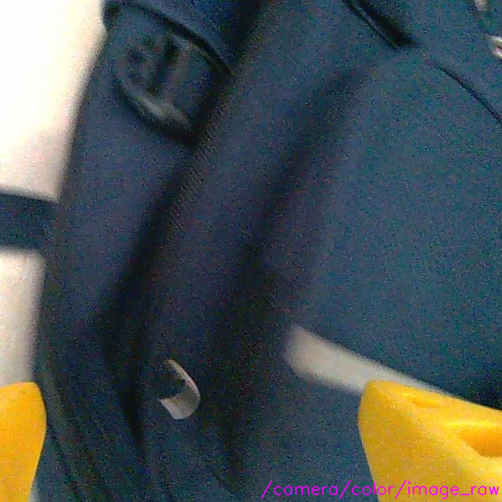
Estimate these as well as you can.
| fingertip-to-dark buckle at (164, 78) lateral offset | 15 millimeters to the left |
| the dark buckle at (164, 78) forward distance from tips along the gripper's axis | 110 millimeters |
